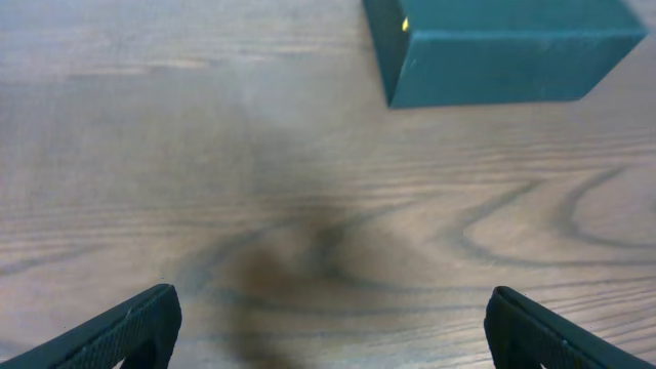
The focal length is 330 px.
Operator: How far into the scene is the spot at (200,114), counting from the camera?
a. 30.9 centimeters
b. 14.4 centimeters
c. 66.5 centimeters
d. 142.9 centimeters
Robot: a
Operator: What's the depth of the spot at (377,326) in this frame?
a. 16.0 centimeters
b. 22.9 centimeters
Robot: b
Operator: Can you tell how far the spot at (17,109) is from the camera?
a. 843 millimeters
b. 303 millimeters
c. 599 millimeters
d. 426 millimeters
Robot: b
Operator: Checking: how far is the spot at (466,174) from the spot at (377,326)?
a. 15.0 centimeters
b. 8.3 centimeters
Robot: a
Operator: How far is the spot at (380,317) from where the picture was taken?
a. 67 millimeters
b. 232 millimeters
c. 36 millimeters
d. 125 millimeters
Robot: b
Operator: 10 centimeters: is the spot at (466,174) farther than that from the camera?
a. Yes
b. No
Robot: a
